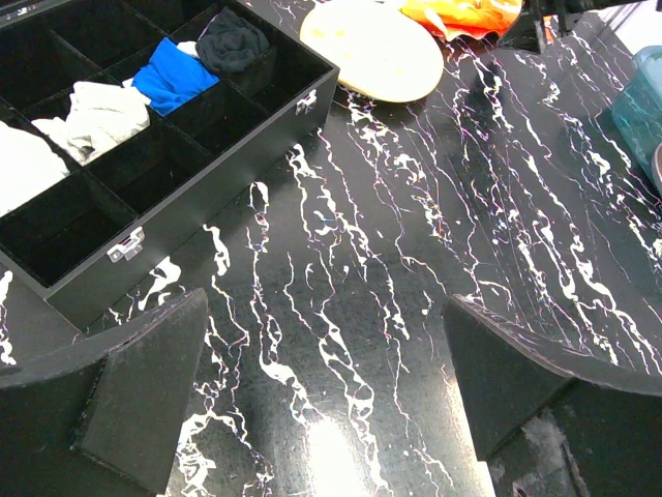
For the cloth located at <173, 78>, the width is 6cm.
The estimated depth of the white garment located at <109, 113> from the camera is 36cm.
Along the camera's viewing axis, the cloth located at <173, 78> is 40cm out.
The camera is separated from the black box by 36cm.
